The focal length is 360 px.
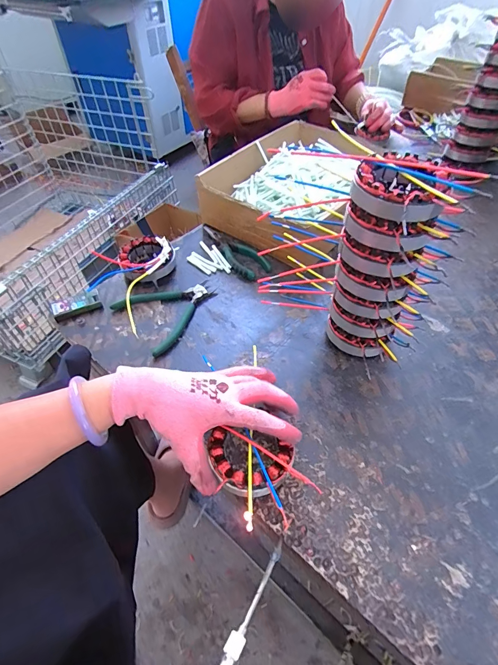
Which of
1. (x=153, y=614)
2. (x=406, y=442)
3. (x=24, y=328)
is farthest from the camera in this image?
(x=24, y=328)

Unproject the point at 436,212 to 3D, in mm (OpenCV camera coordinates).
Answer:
(166, -106, 316)

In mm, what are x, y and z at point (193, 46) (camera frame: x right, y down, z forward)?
(-137, -707, 882)

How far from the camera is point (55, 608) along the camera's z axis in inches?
13.41

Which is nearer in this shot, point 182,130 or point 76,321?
point 76,321

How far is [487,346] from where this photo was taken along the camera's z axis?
1.594 ft

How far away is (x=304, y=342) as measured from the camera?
0.492m

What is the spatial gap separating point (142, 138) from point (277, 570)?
4.523ft

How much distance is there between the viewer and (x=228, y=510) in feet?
2.370

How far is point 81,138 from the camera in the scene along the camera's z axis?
1.497 meters

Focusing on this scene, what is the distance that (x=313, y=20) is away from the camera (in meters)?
0.901

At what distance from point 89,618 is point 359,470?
306mm

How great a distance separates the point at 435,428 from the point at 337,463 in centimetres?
12.5

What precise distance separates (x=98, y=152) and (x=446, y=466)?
1.634 metres

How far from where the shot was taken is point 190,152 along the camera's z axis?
2037mm

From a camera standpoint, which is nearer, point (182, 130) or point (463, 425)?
point (463, 425)

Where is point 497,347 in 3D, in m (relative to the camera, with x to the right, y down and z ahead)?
(0.338, 0.020, 0.485)

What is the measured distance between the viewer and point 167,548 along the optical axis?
827mm

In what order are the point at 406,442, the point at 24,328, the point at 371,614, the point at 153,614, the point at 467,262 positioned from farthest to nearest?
the point at 24,328 → the point at 153,614 → the point at 467,262 → the point at 406,442 → the point at 371,614

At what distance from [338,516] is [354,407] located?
0.125 metres

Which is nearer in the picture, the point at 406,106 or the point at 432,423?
the point at 432,423

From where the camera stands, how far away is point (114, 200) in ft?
3.846

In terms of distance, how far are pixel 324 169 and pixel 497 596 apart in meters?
0.657
